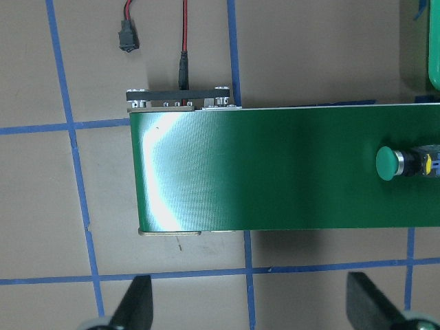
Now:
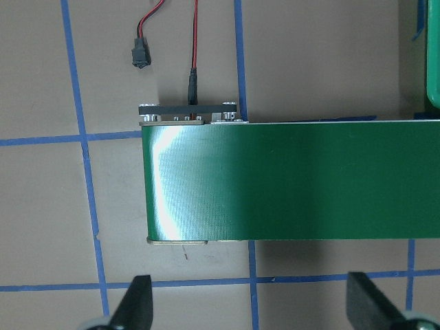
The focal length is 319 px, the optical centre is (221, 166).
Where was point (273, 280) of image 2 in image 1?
[269, 271]
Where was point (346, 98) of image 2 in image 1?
[344, 82]
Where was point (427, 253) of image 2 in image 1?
[427, 241]
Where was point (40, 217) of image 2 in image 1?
[28, 209]
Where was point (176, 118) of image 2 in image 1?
[166, 104]
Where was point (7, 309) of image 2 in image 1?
out of view
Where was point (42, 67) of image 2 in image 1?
[26, 52]
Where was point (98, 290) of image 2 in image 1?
[91, 283]
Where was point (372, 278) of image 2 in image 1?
[370, 267]
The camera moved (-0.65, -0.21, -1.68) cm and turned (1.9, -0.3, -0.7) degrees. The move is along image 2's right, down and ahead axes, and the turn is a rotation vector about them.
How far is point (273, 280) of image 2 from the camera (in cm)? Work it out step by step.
Match in image 1: (269, 271)
Lens distortion: small
Corrected for the turn = (269, 271) rotated by (-1.9, 0.3, 0.7) degrees = (270, 284)
Shift in y = 284 − 280 = 4 px, too small to triangulate
Estimated depth ≈ 49.7 cm
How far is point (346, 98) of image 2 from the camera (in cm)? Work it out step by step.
Match in image 1: (344, 82)
Lens distortion: small
Corrected for the turn = (344, 82) rotated by (-1.9, 0.3, 0.7) degrees = (346, 95)
Shift in y = 95 − 98 = -3 px, too small to triangulate
Estimated depth ≈ 44.7 cm
